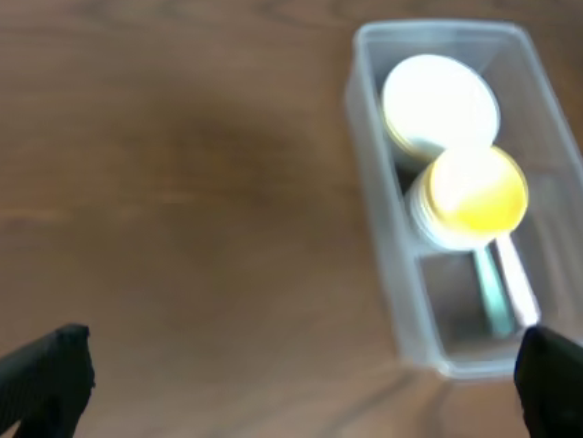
Query: After a 24in push forward along its pointing axis, is the end effector still shy of the container at (564, 240)?
A) Yes B) No
Result: B
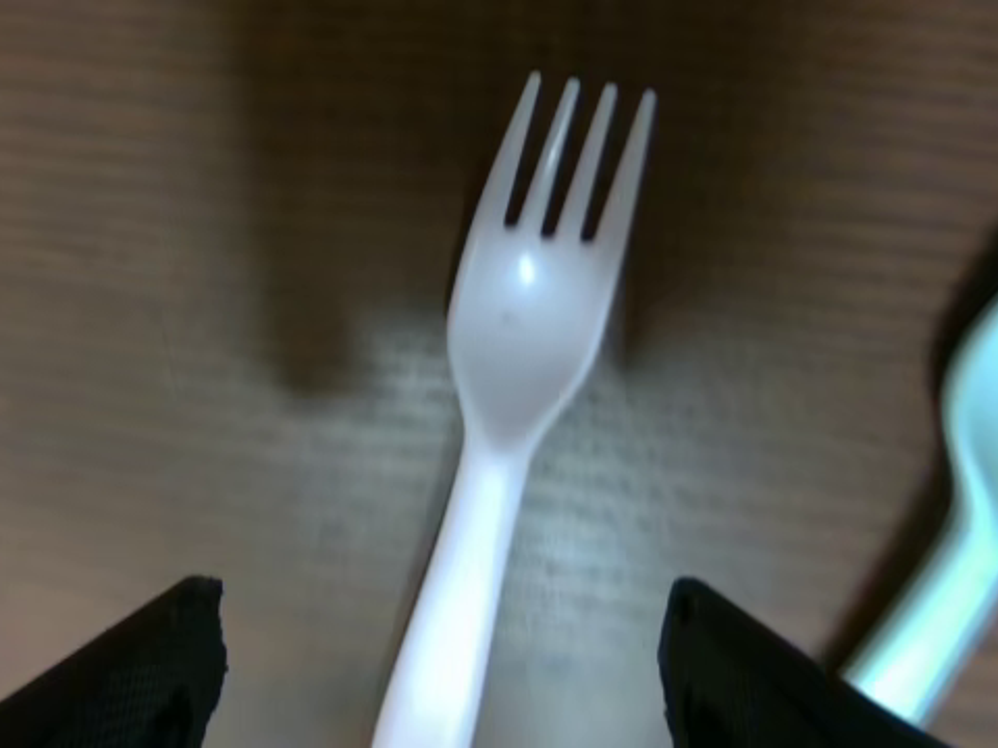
Query: After a 0.8in push forward along its pointing axis, is the end effector still shy of the fork?
A) Yes B) No
Result: A
